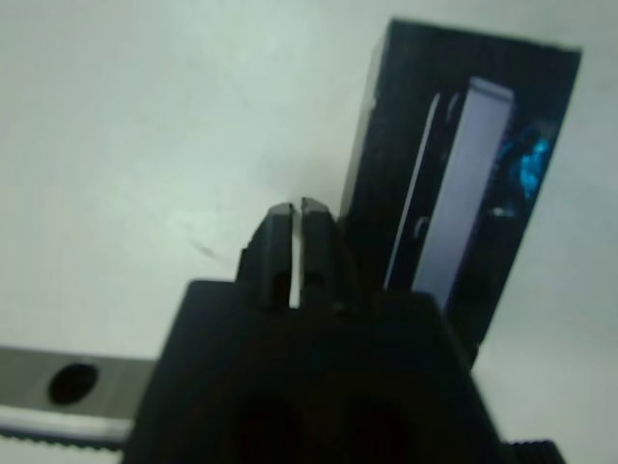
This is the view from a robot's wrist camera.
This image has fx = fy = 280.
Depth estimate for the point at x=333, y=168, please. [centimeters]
Its depth is about 11.7 centimeters.

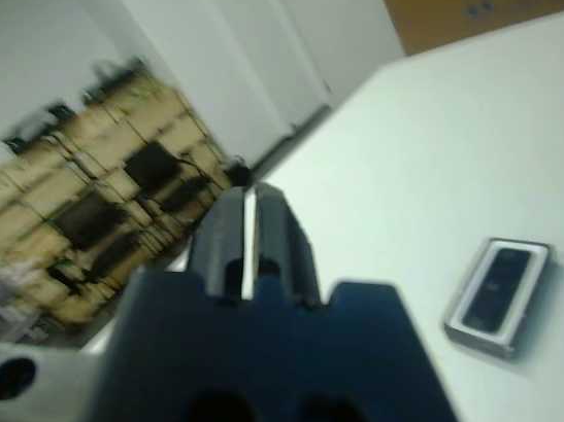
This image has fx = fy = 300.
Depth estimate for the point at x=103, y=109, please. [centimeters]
Its depth is about 257.8 centimeters.

